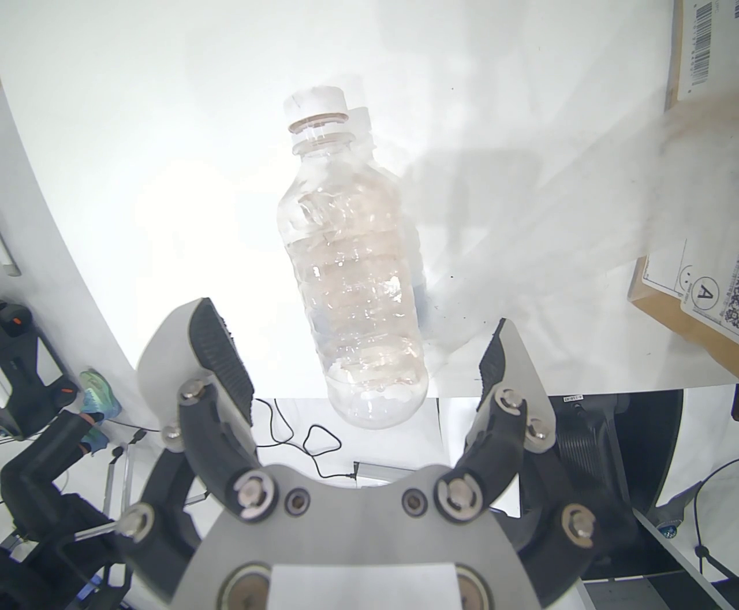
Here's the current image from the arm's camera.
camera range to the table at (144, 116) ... 17.5 centimetres.
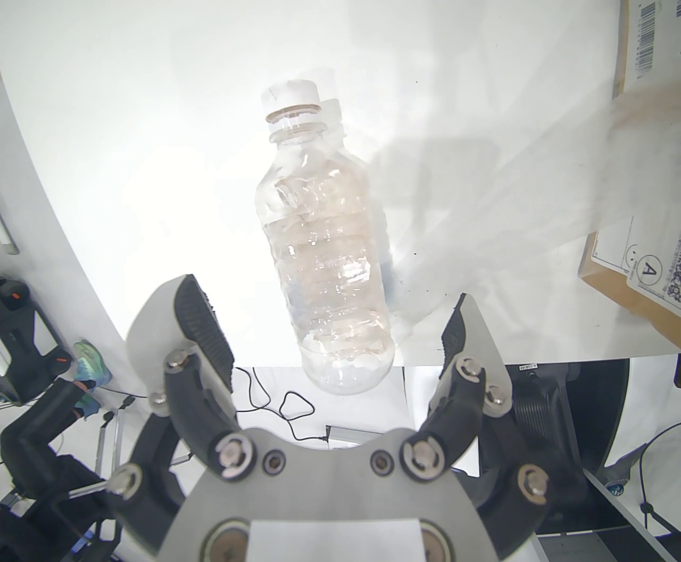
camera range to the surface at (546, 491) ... 6.0 centimetres.
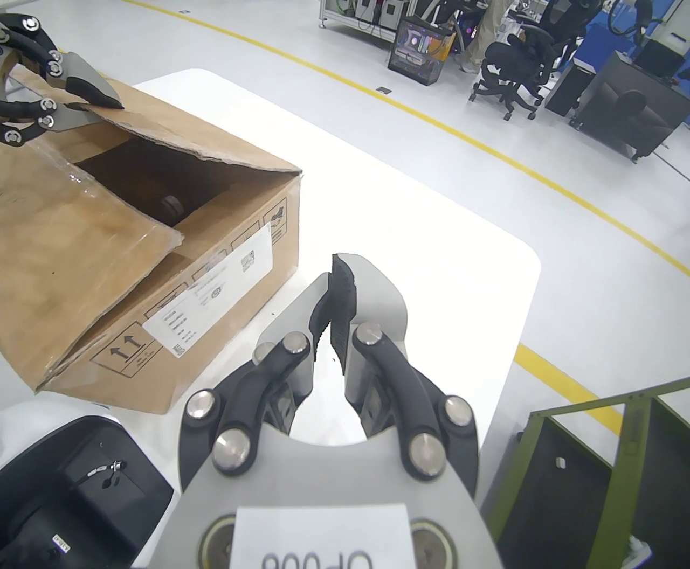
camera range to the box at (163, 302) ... 18.1 centimetres.
